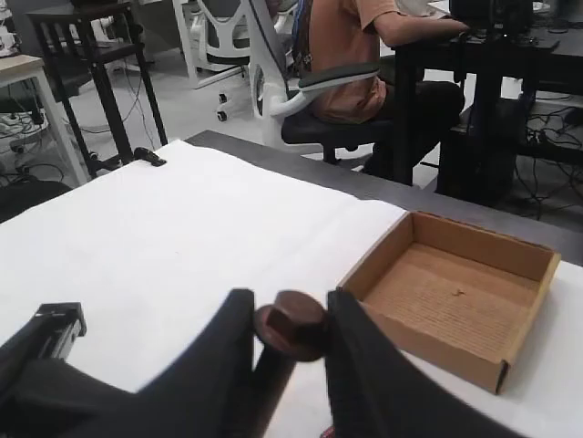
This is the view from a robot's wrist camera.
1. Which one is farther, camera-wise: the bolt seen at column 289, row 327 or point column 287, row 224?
point column 287, row 224
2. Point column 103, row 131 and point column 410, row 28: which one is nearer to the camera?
point column 410, row 28
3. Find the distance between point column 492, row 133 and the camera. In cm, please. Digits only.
160.8
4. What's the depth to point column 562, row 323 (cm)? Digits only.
40.7
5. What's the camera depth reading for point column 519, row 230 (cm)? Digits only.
53.0
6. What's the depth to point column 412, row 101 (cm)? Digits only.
142.2
